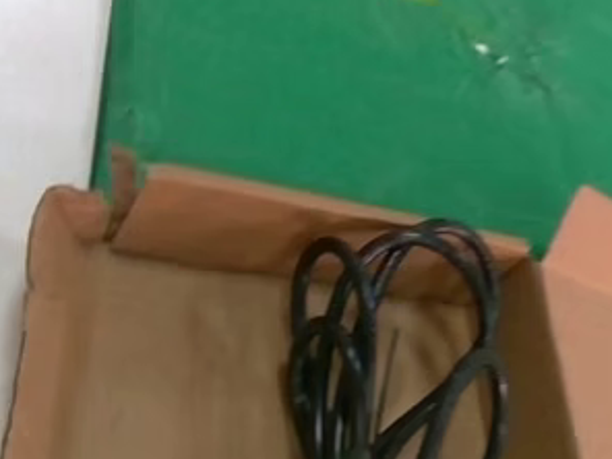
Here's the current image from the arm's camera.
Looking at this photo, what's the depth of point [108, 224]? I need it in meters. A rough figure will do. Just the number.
0.31
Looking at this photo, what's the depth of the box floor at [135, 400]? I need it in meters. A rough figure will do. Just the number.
0.31
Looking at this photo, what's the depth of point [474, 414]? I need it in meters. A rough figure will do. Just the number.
0.37
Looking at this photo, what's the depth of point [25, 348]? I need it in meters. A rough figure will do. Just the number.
0.26
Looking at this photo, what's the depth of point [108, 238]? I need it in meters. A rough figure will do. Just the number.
0.32
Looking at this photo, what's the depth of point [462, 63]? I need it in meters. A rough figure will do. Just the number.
0.48
